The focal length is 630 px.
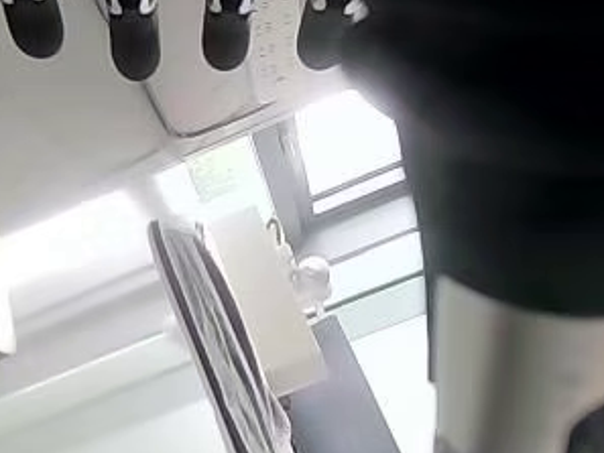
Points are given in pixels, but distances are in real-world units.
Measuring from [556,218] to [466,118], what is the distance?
1.2cm

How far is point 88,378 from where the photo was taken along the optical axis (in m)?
0.184

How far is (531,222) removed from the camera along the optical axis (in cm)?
5.7

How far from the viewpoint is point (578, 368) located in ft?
0.218

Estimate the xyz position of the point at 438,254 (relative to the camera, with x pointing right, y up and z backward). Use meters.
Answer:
(0.013, -0.003, -0.066)

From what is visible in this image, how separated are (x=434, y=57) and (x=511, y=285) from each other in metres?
0.023

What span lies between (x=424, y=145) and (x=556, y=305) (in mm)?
19

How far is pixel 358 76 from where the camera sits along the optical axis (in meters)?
0.063

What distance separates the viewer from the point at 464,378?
0.072 m

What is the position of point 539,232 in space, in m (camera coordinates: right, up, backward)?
(0.020, 0.000, -0.058)

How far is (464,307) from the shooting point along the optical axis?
0.219ft

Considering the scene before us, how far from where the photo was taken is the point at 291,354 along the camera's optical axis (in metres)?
0.937

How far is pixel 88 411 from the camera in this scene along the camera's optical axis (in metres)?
0.174

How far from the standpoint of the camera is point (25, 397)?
13.8 cm

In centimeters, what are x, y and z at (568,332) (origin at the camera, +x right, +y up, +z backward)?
(2.5, -1.0, -6.4)

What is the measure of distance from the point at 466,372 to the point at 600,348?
0.013 metres
